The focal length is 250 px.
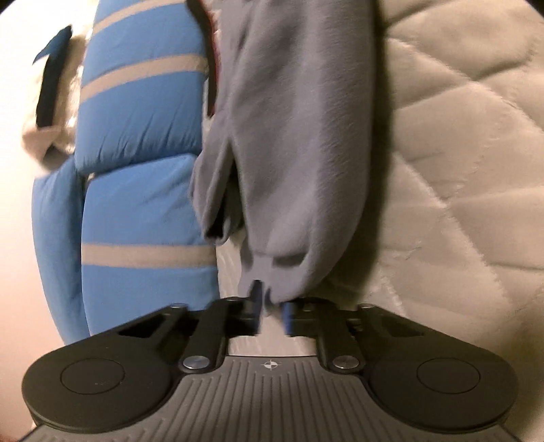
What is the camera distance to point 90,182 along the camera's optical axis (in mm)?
423

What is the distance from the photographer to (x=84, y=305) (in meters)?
0.408

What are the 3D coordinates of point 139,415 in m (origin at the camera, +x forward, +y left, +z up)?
(0.039, 0.029, -0.040)

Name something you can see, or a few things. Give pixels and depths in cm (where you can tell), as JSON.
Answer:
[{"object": "cream quilted bedcover", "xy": [459, 153], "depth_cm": 5.9}, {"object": "grey fleece garment", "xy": [289, 153]}]

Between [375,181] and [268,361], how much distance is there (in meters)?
0.078

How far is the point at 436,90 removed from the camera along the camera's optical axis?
0.060m

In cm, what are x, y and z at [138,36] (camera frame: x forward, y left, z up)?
(36.4, 28.4, 41.5)

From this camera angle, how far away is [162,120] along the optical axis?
413 millimetres

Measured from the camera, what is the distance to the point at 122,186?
16.36 inches

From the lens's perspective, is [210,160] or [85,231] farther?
[85,231]

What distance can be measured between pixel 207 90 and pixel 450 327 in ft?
1.608

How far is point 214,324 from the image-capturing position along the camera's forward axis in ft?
0.256

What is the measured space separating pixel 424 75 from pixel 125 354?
0.130 m

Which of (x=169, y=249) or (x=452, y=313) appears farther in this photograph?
(x=169, y=249)

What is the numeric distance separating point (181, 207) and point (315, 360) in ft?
1.331

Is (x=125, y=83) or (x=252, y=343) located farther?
(x=125, y=83)

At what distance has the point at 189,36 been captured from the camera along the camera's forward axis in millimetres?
383

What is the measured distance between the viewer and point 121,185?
41.6 cm
